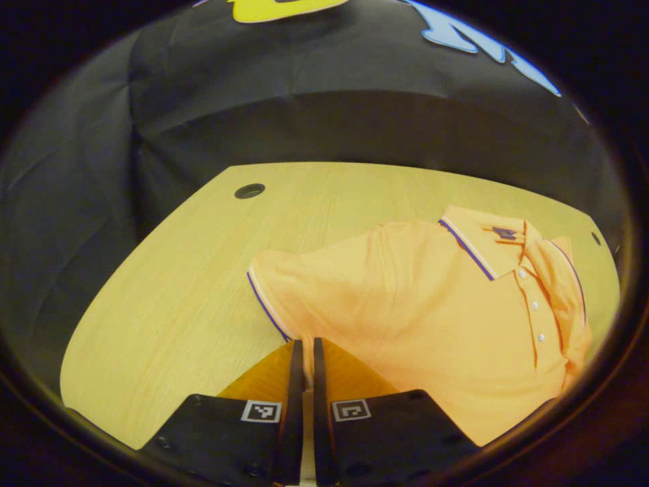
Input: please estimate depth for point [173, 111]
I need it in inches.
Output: 15.4 inches
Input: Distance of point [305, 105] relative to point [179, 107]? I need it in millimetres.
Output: 375 millimetres
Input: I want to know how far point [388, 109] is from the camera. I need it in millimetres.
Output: 341 millimetres
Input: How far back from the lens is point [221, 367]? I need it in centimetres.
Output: 14.0 centimetres
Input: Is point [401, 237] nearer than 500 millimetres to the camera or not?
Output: yes
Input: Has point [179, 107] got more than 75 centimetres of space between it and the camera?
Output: no
